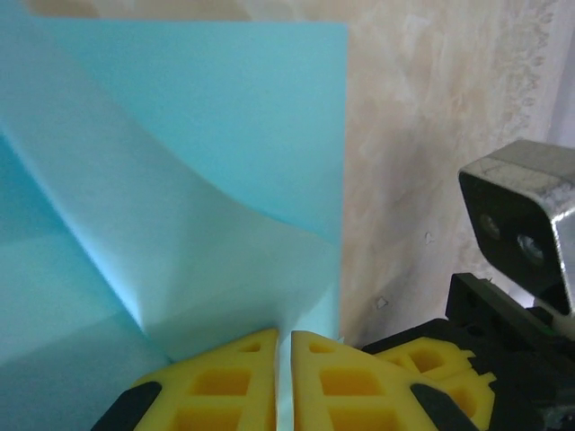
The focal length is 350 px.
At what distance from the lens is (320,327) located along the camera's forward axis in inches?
4.57

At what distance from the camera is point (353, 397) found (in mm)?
60

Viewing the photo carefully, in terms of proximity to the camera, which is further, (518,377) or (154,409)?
(518,377)

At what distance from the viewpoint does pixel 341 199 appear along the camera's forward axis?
11.0 cm

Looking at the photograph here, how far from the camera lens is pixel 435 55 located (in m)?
0.141

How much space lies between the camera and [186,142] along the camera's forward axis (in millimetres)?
65

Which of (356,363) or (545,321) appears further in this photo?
(545,321)

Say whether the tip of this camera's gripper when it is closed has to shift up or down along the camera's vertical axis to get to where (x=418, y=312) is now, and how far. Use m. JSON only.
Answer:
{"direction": "down", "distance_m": 0.020}

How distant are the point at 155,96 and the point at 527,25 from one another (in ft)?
0.997

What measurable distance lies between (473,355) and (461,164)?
11.7 cm

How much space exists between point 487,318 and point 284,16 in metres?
0.132

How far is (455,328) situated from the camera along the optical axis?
0.134 metres

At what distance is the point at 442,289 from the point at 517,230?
0.141 m

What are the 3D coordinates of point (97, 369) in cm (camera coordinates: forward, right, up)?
(6.2, -3.2, -2.7)

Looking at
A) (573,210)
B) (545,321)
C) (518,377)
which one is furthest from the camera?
(545,321)

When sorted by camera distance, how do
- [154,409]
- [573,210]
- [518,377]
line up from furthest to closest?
1. [518,377]
2. [573,210]
3. [154,409]

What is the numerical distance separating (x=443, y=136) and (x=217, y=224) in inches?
5.36

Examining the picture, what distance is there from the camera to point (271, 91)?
0.078 metres

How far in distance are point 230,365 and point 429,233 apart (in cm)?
14.5

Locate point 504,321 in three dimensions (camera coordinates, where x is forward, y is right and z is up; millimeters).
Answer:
(130, 83, -38)

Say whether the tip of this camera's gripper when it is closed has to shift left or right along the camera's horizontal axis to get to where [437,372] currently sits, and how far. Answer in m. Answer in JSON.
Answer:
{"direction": "right", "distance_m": 0.052}

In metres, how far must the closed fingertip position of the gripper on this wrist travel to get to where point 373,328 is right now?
0.073

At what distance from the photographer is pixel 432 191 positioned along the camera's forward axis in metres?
0.174

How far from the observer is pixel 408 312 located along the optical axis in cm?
18.7

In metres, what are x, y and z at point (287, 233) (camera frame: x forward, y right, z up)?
(0.093, 0.002, -0.004)

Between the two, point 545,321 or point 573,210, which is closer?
point 573,210

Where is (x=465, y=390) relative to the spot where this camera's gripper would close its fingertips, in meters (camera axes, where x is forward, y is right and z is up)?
(0.015, 0.057, -0.019)
